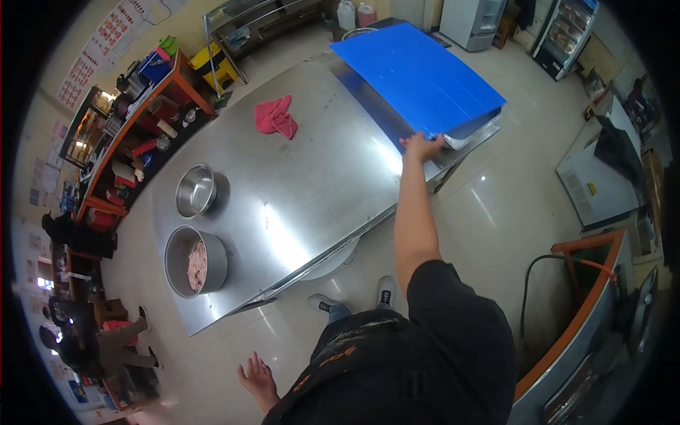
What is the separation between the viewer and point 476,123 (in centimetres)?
55.0

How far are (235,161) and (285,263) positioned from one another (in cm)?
46.2

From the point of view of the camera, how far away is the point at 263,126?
2.460 feet

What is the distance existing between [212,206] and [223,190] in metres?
0.085

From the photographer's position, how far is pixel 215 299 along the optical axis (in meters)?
0.635

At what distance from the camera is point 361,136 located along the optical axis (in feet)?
2.265

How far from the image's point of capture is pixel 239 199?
0.714 meters

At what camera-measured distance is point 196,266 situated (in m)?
0.604

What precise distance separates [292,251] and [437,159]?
20.95 inches

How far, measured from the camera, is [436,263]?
1.116 feet

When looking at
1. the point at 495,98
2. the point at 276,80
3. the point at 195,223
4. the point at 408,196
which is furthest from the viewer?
the point at 276,80

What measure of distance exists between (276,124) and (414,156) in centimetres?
53.1

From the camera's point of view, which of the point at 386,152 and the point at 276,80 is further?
the point at 276,80

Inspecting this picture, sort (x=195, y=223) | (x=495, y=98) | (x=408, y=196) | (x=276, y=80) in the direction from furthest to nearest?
(x=276, y=80) → (x=195, y=223) → (x=495, y=98) → (x=408, y=196)

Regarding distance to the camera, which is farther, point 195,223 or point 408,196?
point 195,223

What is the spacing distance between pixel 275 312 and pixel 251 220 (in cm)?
109.2

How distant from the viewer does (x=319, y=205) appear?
0.658 m

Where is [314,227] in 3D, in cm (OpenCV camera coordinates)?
(-9.6, 3.7, 64.8)

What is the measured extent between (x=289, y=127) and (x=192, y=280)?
0.650m

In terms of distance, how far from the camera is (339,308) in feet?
4.123

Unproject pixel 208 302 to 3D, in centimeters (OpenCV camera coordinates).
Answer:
(-50.6, 31.9, 63.6)

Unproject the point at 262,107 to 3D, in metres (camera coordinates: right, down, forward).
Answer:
(-0.357, -0.461, 0.799)

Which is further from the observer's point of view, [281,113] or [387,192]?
[281,113]
